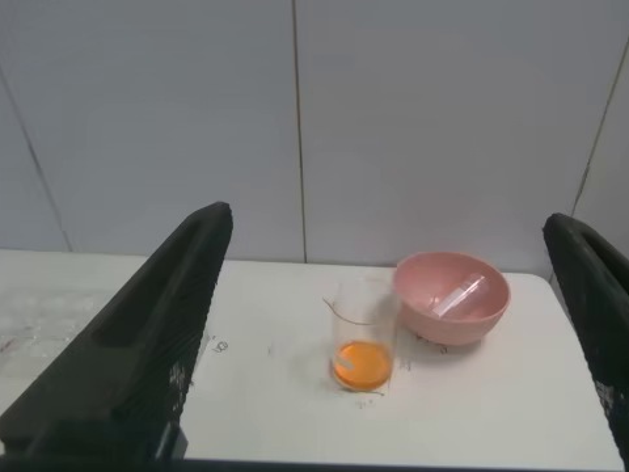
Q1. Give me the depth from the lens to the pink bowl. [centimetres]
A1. I'd estimate 60.7cm.

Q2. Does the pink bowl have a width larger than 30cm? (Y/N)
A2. N

